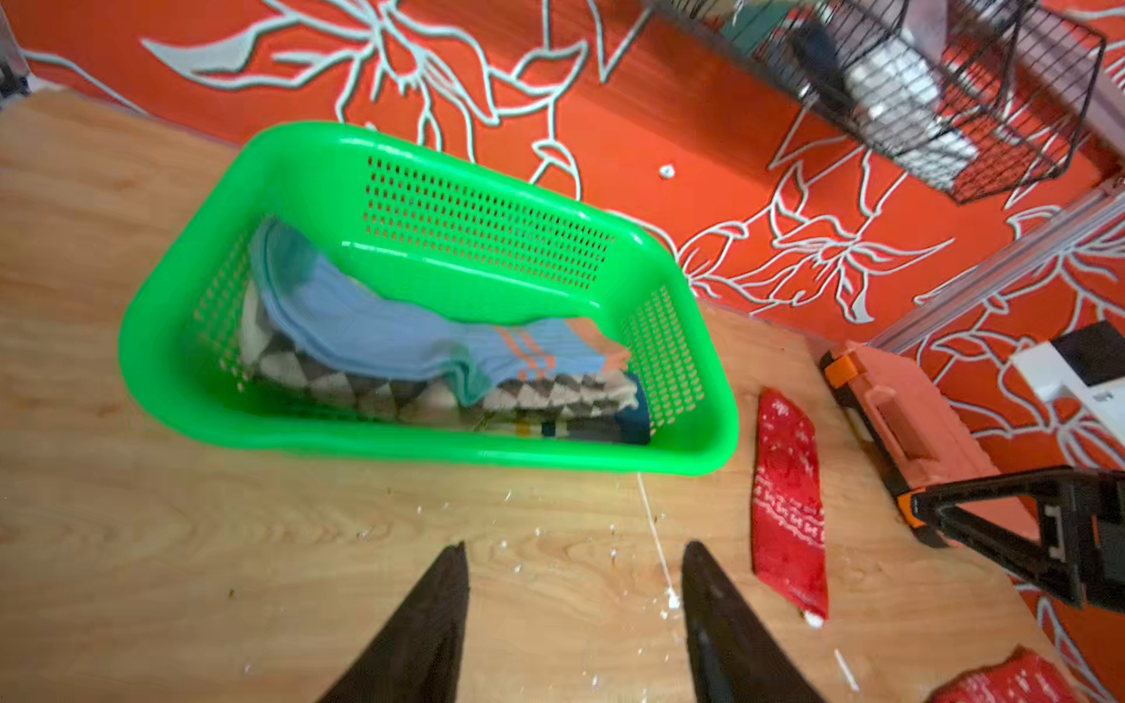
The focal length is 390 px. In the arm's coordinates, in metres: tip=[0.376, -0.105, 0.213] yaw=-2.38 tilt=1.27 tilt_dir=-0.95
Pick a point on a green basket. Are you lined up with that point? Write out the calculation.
Green basket: pixel (487, 218)
Where the gripper would land if it went straight down: (427, 667)
Gap right in the image ≈ -0.034 m (measured in the arm's xy plane; from this camera angle, the point appears right of the landing spot)
Gap up in the image ≈ 0.318 m
Image right, in the arm's axes = (cos(yaw), sin(yaw)) = (cos(-2.38), sin(-2.38)) = (-0.724, -0.690)
Image up, in the arm's axes = (-sin(yaw), cos(yaw)) = (0.690, -0.724)
Move = gap right × image right + gap up × image up = -0.034 × (-0.724, -0.690) + 0.318 × (0.690, -0.724) = (0.244, -0.207) m
Target = tip + move = (0.376, -0.105) + (0.244, -0.207) = (0.620, -0.312) m
Length of the move = √(0.244² + (-0.207)²) = 0.320 m
Lined up (within 0.02 m)? 0.320 ≥ 0.02, so no
